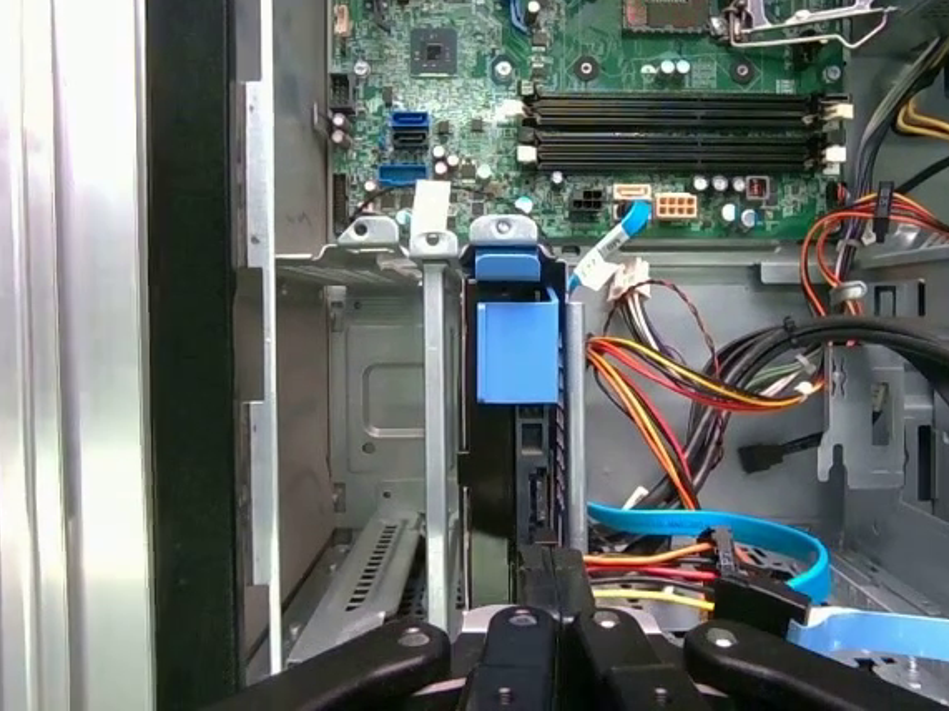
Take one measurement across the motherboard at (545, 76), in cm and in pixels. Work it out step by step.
Real size ≈ 24.3 cm
Opposite edges: (329, 76), (843, 76)
Size in pixels = 843 − 329 = 514 px
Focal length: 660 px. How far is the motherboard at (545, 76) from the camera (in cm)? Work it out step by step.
Distance = focal length × real size / size in pixels = 660 × 24.3 / 514 = 31.2 cm
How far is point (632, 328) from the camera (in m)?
0.303
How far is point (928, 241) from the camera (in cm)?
27.7
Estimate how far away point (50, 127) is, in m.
0.318
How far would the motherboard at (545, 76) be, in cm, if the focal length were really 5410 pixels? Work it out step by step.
Distance = focal length × real size / size in pixels = 5410 × 24.3 / 514 = 255.8 cm
